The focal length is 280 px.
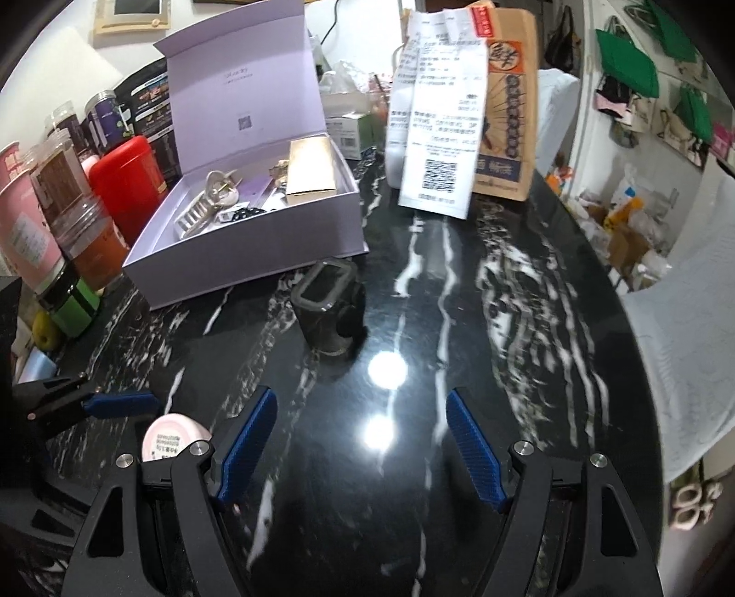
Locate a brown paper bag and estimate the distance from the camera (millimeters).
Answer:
(506, 115), 210 millimeters

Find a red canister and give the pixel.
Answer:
(127, 183)

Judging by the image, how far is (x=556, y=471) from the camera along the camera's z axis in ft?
0.20

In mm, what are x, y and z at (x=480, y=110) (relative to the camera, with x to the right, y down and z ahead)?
(113, -193, 201)

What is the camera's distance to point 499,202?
0.939ft

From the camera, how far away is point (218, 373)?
178mm

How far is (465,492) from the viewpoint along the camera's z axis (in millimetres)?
118

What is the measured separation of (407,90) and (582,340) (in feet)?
0.95

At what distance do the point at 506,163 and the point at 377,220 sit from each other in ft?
0.54

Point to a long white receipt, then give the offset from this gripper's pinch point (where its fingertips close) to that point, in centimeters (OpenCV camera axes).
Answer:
[441,137], offset (7.8, -21.3, 10.7)

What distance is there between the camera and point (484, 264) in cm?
22.1

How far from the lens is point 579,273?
0.21m

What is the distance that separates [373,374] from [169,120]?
46.0 cm

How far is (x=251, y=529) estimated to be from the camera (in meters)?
0.11

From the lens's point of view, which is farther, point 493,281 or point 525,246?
point 525,246

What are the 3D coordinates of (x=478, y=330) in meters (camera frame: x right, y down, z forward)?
(0.079, 0.012, 0.181)

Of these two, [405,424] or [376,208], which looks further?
[376,208]

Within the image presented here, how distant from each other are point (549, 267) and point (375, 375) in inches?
7.30

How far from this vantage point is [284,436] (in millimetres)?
148
